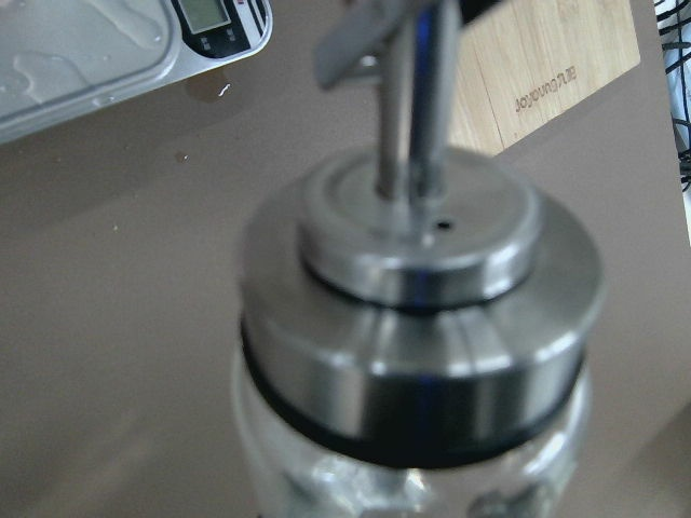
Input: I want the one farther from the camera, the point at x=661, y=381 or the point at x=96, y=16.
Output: the point at x=661, y=381
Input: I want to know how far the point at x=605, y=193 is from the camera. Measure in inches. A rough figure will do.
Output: 18 in
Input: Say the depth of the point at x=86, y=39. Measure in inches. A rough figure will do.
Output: 8 in
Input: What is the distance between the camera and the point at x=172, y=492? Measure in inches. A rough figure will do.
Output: 12 in
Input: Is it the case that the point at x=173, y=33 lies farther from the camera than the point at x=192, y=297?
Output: nope
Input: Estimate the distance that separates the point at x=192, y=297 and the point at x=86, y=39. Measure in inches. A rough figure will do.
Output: 5 in
